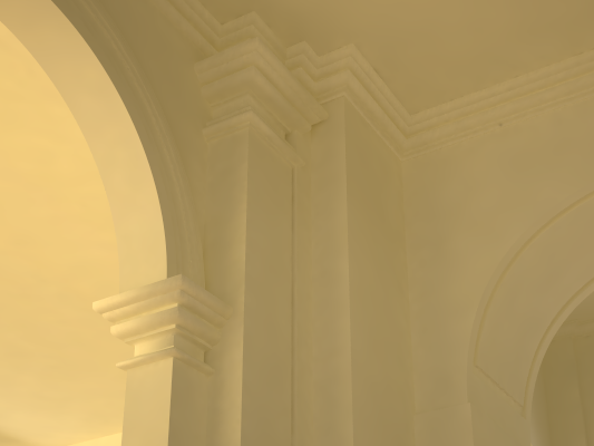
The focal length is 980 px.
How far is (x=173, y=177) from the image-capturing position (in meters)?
6.48

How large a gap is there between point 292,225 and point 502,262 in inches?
65.7

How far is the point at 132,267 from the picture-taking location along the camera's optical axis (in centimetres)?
622

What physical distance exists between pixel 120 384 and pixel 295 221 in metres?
7.10

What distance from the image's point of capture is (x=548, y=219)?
294 inches

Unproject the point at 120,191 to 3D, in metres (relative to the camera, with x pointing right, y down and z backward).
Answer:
(-1.11, -0.19, -6.35)

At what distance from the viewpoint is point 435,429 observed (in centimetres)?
699

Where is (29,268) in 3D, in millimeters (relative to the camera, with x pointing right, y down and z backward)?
(-2857, 501, -10740)

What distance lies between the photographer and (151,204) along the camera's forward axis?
624 centimetres

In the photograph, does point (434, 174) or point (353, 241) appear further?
point (434, 174)

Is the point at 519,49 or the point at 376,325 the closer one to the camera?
the point at 376,325

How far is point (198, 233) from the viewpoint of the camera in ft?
21.5

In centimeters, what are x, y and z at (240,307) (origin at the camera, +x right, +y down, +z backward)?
(-36, 53, -620)

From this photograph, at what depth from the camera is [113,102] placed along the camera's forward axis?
20.4 ft

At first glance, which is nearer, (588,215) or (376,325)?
(376,325)

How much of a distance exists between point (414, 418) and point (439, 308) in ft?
3.00

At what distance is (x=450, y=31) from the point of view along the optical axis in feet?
24.6

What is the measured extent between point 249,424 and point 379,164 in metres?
2.88

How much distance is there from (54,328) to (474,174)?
616cm

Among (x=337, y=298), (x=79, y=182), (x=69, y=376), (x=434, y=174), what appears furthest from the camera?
(x=69, y=376)

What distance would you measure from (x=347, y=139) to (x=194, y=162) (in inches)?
50.6

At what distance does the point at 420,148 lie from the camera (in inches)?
327

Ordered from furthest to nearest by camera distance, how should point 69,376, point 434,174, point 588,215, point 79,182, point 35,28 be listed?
point 69,376 → point 79,182 → point 434,174 → point 588,215 → point 35,28
